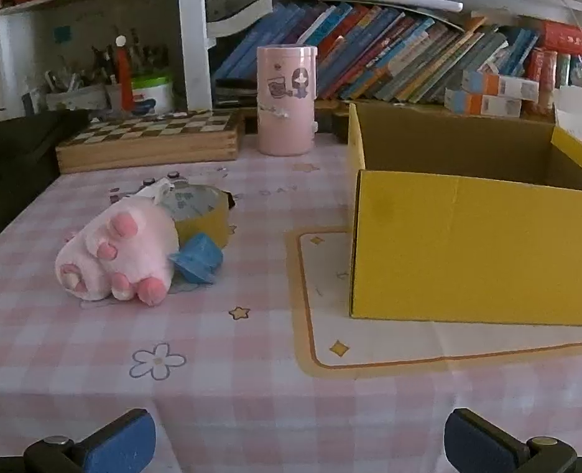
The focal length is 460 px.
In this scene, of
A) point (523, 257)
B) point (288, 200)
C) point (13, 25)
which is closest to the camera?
point (523, 257)

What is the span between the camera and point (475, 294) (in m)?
0.334

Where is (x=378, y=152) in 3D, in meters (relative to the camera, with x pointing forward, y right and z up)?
(0.515, 0.098, 0.097)

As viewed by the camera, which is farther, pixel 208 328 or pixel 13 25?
pixel 13 25

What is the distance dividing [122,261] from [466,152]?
382 millimetres

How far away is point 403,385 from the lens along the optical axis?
29.0 centimetres

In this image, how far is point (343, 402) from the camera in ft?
0.940

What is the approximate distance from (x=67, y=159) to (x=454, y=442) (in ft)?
2.334

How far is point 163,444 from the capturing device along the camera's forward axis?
305 millimetres

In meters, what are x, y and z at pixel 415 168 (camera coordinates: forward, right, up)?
(0.518, 0.141, 0.080)

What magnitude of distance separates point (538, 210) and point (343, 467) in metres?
0.238

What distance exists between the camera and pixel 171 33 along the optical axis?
0.971 m

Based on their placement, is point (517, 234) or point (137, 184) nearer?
point (517, 234)

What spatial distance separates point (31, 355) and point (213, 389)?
0.515 ft

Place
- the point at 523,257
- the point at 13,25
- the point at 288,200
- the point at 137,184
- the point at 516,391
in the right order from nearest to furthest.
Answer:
the point at 516,391, the point at 523,257, the point at 288,200, the point at 137,184, the point at 13,25

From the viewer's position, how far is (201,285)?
0.396 metres

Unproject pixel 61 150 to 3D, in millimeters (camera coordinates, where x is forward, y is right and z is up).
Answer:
(667, -361, 146)

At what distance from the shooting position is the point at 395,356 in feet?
1.030

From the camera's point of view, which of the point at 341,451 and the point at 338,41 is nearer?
the point at 341,451

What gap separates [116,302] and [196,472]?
15.7 centimetres

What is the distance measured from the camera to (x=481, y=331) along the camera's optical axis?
336 millimetres

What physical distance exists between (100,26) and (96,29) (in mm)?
13

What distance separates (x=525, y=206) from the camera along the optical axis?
30.0 centimetres
